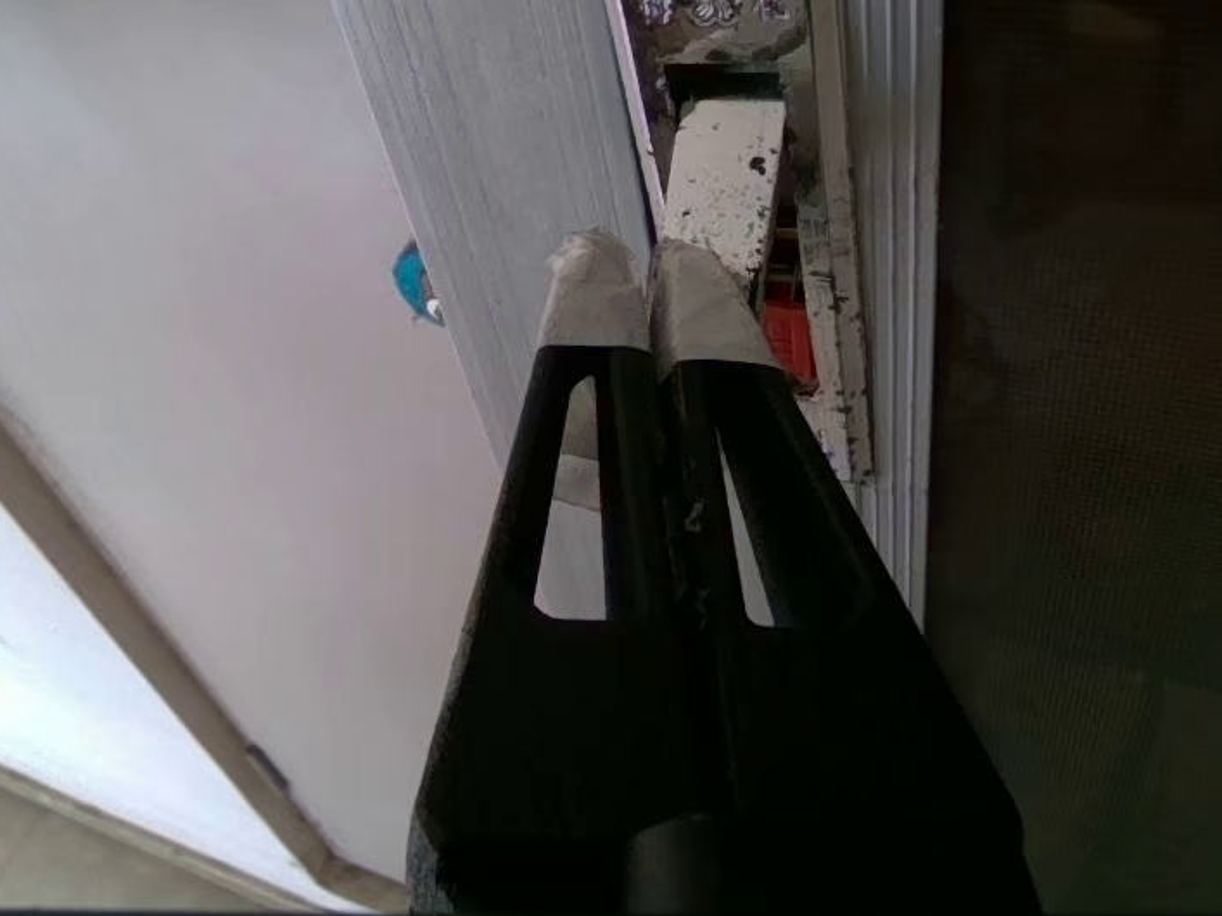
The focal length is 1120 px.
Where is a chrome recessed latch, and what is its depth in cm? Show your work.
Position in the image: (733, 171)
Opposite edges: (649, 197), (849, 181)
Size in the image = √((849 − 649)² + (197 − 181)²) = 201 px
Actual size ≈ 2.6 cm
Distance = focal length × actual size / size in the image = 1120 × 2.6 / 201 = 14.5 cm
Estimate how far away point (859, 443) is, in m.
0.173
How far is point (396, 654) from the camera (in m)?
0.875
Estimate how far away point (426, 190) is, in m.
0.172
